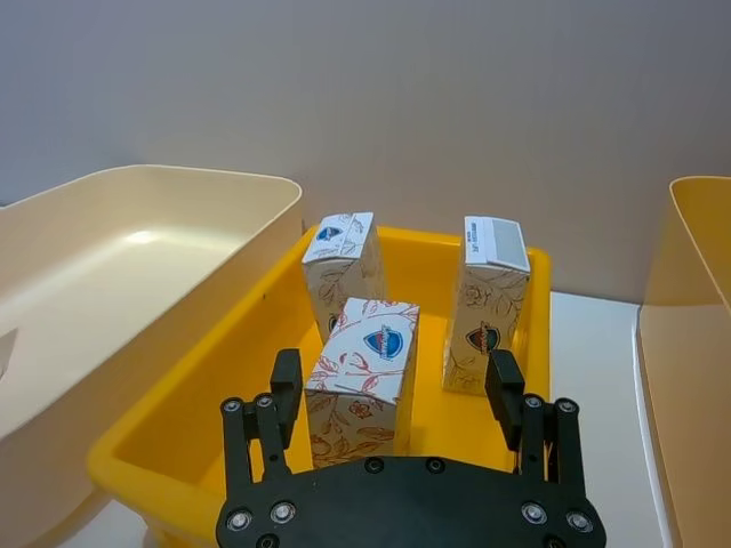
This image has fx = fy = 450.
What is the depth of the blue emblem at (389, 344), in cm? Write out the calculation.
Real size ~ 1.4 cm
Endpoints: (374, 332), (399, 352)
Size in pixels = sqrt((399 - 374)**2 + (352 - 332)**2) = 32 px
Distance from the camera = focal length * real size / size in pixels = 450 * 1.4 / 32 = 19.7 cm
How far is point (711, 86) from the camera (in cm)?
29.0
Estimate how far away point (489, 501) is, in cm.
11.1
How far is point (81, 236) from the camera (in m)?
0.455
